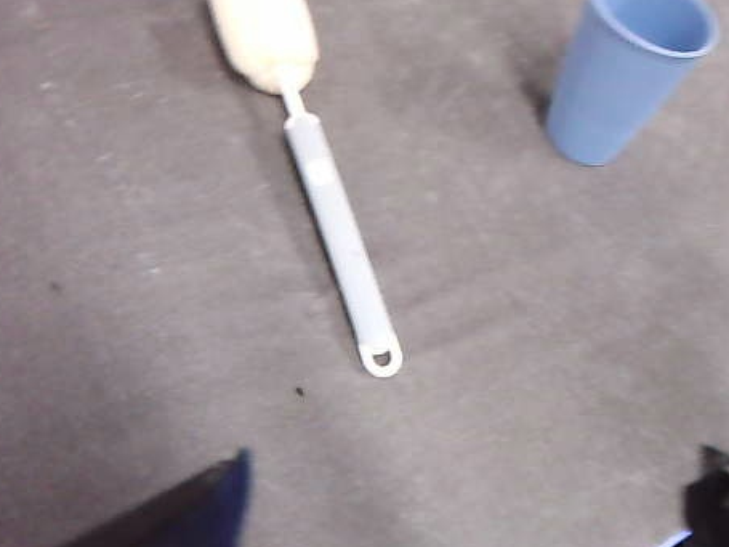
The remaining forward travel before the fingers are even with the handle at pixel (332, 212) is 11.1 inches.
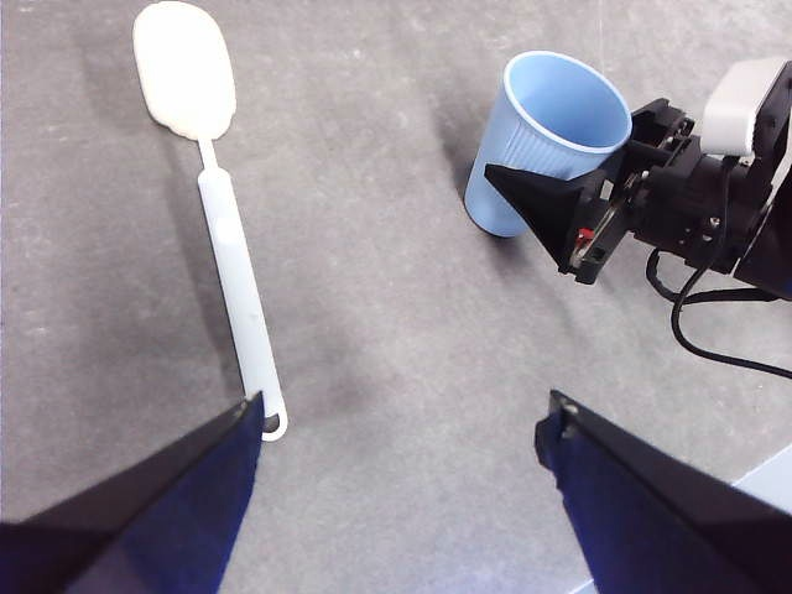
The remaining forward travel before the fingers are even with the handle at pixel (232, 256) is 8.2 inches.
